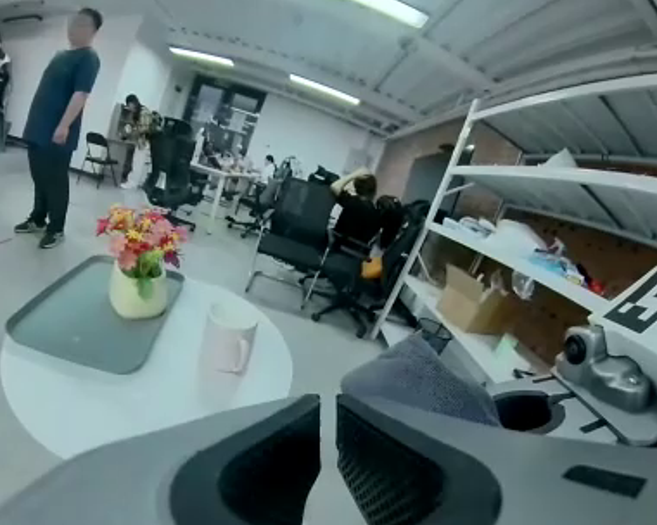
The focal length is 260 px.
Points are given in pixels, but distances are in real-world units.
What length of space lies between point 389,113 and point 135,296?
5124 mm

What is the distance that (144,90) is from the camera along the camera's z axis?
3.412 meters

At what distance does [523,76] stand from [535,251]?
2120 millimetres

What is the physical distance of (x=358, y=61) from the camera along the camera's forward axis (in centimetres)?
319.3

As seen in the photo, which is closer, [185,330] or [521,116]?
[185,330]

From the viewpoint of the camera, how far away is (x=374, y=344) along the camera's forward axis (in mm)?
1946

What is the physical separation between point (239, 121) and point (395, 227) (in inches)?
169.99

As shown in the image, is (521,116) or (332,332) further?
(332,332)

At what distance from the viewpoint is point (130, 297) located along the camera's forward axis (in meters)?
0.372

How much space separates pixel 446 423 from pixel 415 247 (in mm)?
1850

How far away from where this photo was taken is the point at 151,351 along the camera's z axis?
1.137 ft

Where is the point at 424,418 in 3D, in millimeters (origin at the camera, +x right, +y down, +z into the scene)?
(34, 55, 80)

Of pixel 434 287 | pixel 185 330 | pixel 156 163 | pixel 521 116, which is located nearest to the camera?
pixel 185 330

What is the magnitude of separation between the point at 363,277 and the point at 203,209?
2815 millimetres

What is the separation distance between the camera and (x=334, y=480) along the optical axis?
85.5 centimetres

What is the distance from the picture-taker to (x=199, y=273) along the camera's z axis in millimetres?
1938

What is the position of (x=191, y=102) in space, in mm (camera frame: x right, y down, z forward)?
(-2907, -3426, 4721)

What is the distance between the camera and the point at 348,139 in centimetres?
490.6

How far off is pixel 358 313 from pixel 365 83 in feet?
12.598

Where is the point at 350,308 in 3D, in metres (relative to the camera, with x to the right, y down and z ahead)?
(0.180, 0.381, 2.150)

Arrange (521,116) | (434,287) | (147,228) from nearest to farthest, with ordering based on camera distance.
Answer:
(147,228)
(521,116)
(434,287)

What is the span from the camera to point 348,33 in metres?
2.580

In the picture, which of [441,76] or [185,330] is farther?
[441,76]
